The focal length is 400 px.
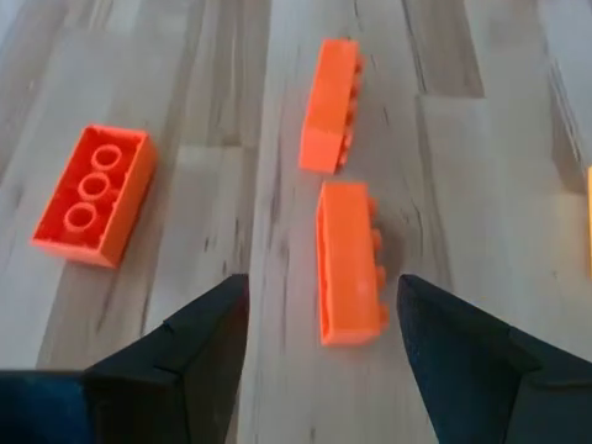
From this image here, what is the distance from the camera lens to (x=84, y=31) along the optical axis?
25.6 cm

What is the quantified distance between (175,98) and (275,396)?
0.566ft

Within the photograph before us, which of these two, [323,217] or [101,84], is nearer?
[323,217]

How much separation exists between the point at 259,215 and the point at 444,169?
4.06 inches

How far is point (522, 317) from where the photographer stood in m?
0.183

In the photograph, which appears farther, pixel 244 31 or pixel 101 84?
pixel 244 31

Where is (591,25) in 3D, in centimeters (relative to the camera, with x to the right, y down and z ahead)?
(20.0, -13.3, 27.0)

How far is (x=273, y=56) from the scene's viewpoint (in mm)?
250

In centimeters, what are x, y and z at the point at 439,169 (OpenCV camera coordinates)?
(7.8, -2.8, 21.7)

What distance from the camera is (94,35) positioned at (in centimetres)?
25.5

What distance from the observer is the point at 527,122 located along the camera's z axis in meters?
0.232

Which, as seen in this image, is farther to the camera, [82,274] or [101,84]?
[101,84]

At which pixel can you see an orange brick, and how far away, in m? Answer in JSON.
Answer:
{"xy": [347, 258], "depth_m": 0.162}

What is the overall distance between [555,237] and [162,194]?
0.663 ft

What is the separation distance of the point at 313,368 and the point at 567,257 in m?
0.137

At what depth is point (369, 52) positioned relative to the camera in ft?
0.831

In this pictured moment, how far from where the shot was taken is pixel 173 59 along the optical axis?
9.72 inches

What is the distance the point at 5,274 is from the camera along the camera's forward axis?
186 millimetres
